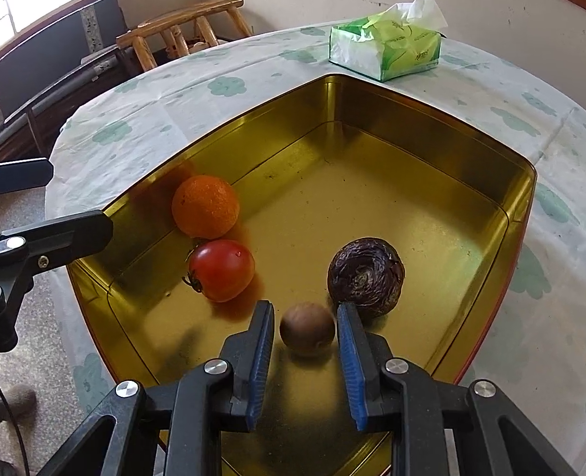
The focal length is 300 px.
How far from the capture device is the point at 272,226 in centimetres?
18.4

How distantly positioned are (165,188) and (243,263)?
6.9cm

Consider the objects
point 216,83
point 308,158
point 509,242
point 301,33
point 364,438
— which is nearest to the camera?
point 364,438

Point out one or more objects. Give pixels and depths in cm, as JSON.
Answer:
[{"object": "green tissue box", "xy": [386, 47], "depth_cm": 26.8}, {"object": "small brown fruit", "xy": [307, 330], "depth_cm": 10.8}, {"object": "gold tray", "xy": [427, 176], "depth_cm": 20.0}, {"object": "red tomato", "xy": [222, 269], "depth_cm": 13.9}, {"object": "wrinkled dark fruit", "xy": [364, 278], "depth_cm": 13.2}, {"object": "orange", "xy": [205, 206], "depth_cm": 15.3}]

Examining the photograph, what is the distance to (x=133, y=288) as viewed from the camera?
0.163 meters

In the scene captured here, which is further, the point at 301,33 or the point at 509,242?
the point at 301,33

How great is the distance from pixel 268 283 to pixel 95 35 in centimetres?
247.2

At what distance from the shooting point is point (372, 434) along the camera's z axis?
0.361ft

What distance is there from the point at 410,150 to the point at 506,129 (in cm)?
14.8

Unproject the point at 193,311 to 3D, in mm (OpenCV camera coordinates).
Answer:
(-54, 40, 154)

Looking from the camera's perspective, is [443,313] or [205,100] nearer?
[443,313]

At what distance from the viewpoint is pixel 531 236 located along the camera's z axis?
0.163 m

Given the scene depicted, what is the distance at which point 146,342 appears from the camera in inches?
5.65

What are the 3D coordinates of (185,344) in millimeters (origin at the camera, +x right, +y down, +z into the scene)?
(-57, 56, 143)

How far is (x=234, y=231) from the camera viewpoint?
183 millimetres

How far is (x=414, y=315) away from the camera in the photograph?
0.470ft

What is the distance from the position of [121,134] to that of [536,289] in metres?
0.399

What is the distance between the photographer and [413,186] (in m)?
0.196
